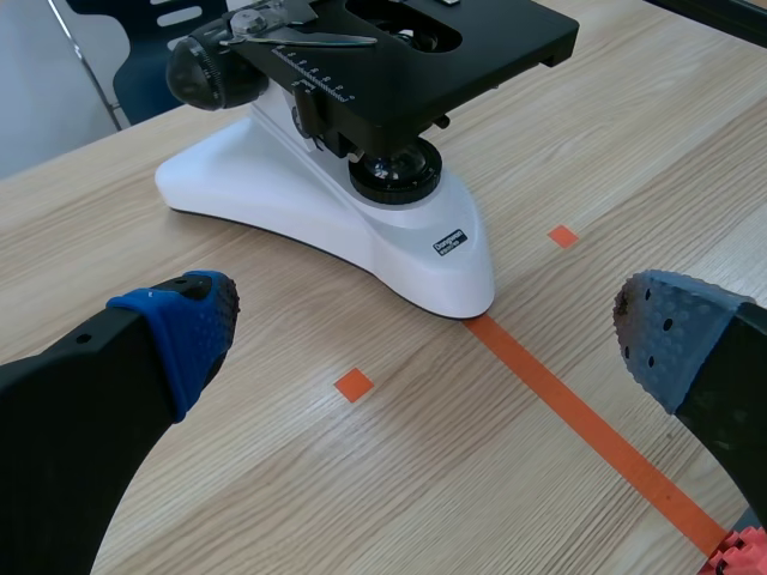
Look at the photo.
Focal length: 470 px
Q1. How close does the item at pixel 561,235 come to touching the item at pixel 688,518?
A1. 3.9 inches

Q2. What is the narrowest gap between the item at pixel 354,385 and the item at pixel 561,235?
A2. 7.7 inches

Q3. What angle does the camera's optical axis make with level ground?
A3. 54 degrees

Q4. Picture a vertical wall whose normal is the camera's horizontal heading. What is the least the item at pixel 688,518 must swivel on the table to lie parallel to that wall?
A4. 52 degrees

